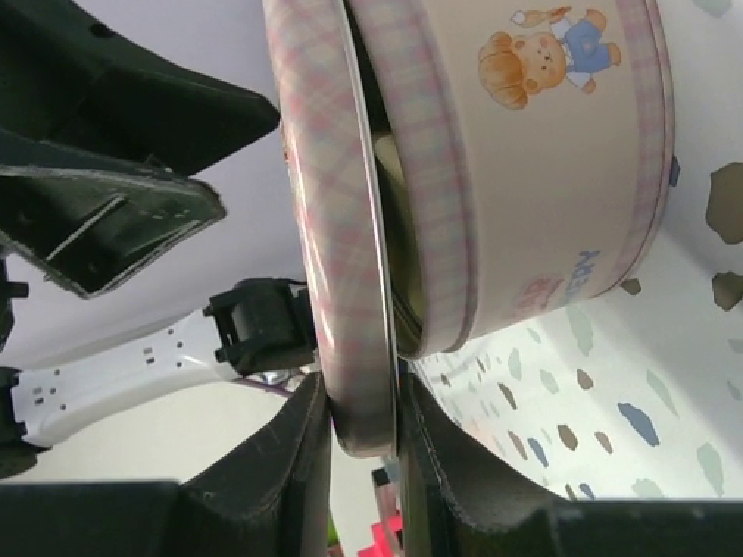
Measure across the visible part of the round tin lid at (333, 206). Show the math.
Real size ~ 1.5 cm
Endpoints: (296, 213), (378, 200)
Size in the image = sqrt((378 - 296)**2 + (213 - 200)**2) = 83 px
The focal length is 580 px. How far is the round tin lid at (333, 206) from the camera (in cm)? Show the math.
Depth = focal length * real size / size in the image = 580 * 1.5 / 83 = 10.5 cm
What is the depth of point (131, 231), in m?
0.211
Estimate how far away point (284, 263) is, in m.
0.921
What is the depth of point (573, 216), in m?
0.136
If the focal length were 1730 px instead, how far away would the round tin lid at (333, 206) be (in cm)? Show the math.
Depth = focal length * real size / size in the image = 1730 * 1.5 / 83 = 31.3 cm
